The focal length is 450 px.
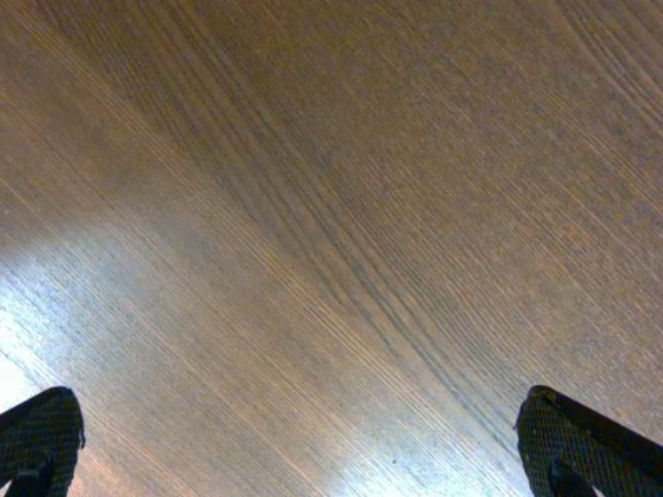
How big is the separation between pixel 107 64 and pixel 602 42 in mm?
248

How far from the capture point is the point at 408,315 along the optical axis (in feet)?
0.81

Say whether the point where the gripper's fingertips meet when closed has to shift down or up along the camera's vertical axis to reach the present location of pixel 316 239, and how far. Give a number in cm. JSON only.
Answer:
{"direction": "up", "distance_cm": 3.9}

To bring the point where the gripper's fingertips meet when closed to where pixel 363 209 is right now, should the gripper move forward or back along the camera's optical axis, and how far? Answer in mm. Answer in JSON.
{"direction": "forward", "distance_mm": 143}

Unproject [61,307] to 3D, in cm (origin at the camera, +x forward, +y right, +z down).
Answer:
(27.7, -17.3, 3.8)

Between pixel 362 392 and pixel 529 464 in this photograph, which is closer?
pixel 529 464

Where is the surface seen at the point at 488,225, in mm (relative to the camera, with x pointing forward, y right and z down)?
(232, 79, -12)

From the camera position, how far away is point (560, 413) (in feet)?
0.27

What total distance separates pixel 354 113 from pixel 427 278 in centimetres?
9.4

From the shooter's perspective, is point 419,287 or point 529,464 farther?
point 419,287

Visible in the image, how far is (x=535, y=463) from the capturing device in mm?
91

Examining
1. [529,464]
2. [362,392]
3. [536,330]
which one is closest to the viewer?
[529,464]

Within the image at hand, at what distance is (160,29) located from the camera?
0.23 meters

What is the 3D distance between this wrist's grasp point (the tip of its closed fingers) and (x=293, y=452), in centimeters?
20.6

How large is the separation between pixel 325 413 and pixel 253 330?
0.07 m

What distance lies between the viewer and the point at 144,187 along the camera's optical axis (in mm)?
252

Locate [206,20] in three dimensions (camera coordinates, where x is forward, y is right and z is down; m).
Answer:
(0.227, -0.065, -0.118)

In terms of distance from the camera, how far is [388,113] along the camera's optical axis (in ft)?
0.74

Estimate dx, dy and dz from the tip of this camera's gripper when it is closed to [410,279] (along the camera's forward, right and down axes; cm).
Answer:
(14.8, 4.9, -1.7)

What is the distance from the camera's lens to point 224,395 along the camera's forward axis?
0.28m

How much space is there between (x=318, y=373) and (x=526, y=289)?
123 mm

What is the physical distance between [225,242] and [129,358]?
4.11 inches

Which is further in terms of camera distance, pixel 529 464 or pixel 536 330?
pixel 536 330

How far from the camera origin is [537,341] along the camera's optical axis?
242mm

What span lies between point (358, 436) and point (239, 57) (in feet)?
0.74

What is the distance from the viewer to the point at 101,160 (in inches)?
9.90

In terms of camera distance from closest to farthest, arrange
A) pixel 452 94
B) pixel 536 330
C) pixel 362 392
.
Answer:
pixel 452 94
pixel 536 330
pixel 362 392
